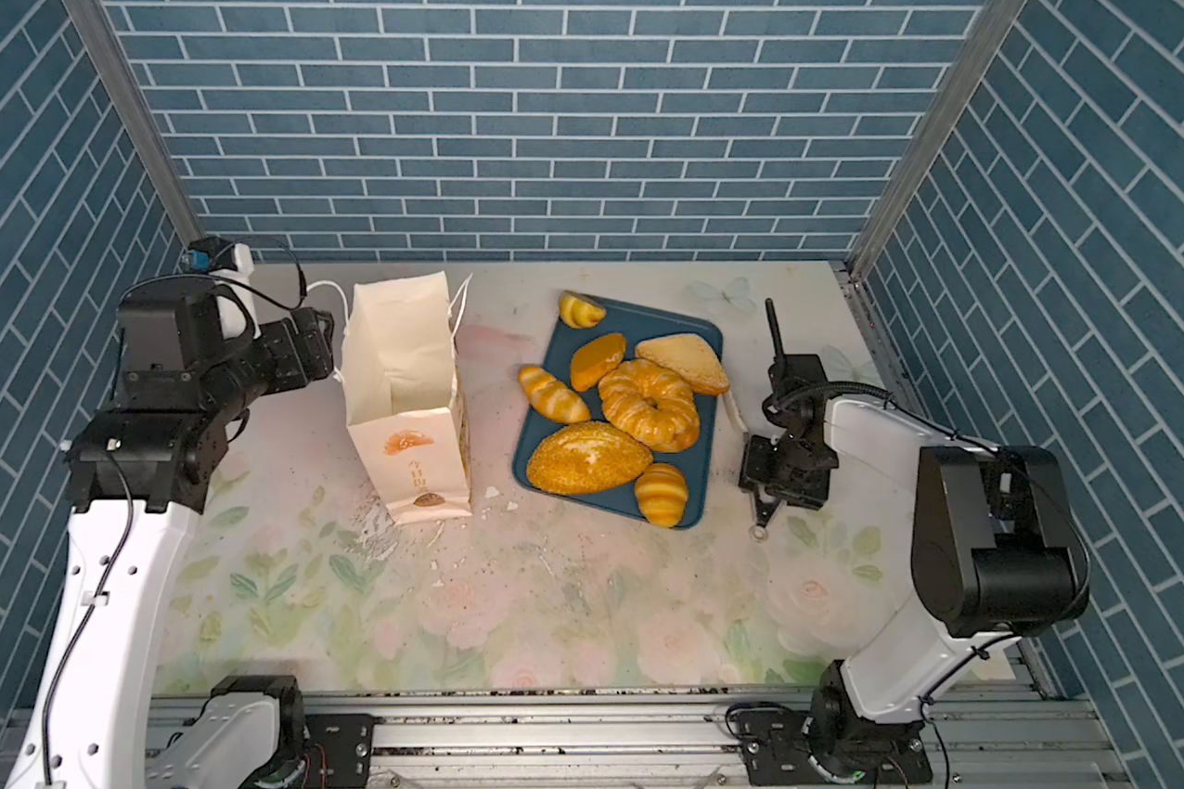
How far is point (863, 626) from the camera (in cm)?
84.9
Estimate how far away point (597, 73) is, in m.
1.00
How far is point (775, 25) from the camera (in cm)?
94.3
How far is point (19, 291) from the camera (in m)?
0.80
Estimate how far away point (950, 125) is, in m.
1.03
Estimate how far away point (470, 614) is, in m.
0.85
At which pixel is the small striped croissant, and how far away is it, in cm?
(662, 492), 91.0 cm
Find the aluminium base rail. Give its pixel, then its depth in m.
(465, 782), 0.743 m
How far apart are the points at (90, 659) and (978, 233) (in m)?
1.12
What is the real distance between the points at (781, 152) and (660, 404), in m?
0.47
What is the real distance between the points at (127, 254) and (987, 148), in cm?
125.8
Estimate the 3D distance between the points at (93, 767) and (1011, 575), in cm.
59.4
